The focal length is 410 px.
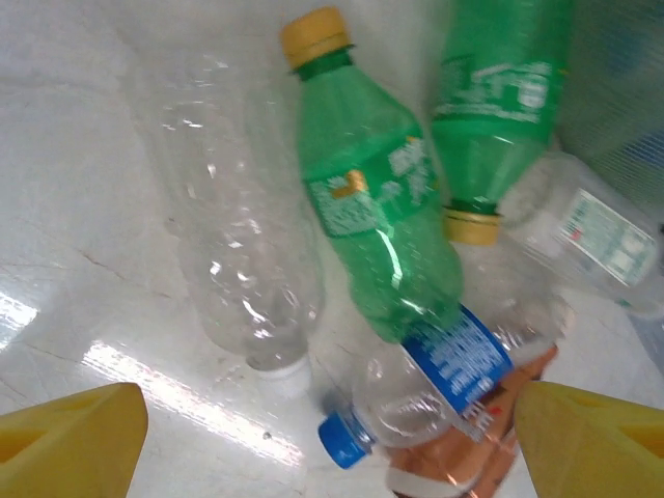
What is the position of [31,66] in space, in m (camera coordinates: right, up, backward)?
(-0.130, 0.081, -0.177)

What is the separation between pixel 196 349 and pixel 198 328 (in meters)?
0.012

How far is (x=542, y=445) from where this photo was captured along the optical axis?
8.3 centimetres

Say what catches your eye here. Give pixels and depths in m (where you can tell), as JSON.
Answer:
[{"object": "clear bottle", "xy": [233, 239]}, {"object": "brown bottle", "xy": [467, 447], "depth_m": 0.237}, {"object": "blue-label bottle", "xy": [446, 363], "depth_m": 0.218}]

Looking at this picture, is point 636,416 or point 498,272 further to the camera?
point 498,272

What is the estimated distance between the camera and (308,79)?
18.1 centimetres

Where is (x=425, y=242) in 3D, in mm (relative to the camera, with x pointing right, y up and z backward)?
(47, 4, -192)

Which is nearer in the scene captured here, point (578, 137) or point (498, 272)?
point (578, 137)

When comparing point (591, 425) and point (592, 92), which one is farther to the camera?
point (592, 92)

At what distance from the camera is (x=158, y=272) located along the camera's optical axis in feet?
0.698

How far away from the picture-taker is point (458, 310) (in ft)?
0.737

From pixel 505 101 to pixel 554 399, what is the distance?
15.2 centimetres

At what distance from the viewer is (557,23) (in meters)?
0.187

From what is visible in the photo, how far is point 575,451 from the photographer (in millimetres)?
72

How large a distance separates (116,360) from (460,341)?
7.27 inches

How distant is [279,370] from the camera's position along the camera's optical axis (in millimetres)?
198

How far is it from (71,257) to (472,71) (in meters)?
0.215

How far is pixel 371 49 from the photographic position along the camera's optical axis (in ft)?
0.724
